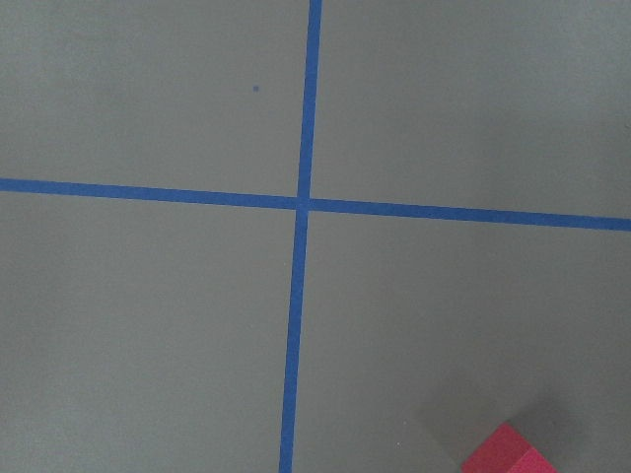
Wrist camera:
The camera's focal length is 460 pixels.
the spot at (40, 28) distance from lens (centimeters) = 36.9
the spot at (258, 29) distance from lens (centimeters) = 36.9
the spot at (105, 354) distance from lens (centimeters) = 35.9
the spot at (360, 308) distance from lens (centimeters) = 36.1
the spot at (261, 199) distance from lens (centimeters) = 36.4
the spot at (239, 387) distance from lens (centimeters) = 35.8
